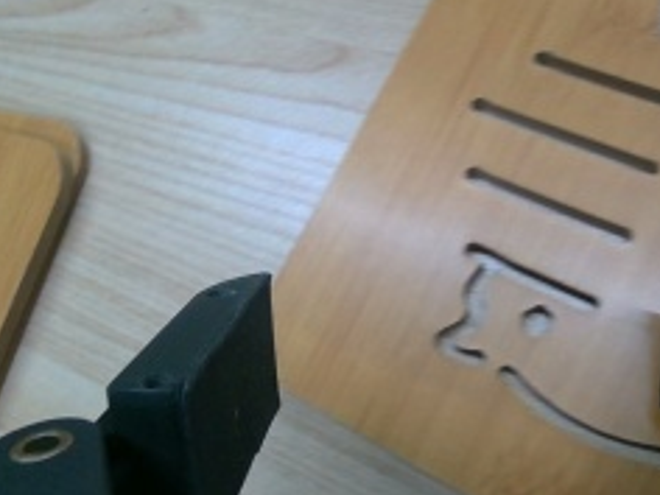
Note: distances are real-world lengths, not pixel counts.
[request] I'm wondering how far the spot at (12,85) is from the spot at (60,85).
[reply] 17 millimetres.
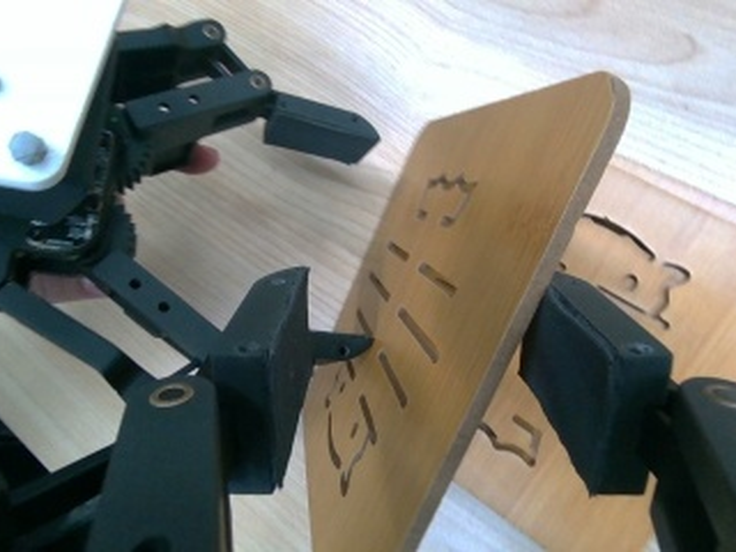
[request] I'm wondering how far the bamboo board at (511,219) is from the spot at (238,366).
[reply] 56 millimetres.
